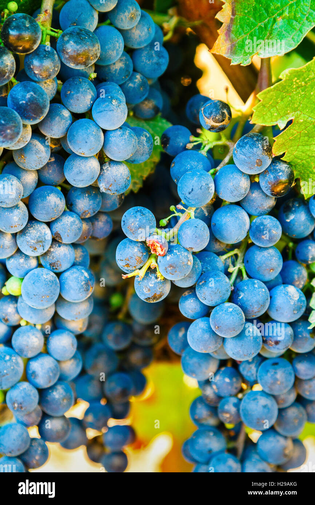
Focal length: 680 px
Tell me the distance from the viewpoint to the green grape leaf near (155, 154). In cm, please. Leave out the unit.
25.4
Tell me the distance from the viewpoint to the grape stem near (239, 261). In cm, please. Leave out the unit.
23.0
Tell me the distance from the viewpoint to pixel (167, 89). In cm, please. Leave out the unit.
27.0
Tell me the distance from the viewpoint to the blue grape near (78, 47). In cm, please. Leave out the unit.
20.2
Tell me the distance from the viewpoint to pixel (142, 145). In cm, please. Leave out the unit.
22.4
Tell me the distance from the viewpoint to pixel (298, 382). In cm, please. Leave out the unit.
24.6
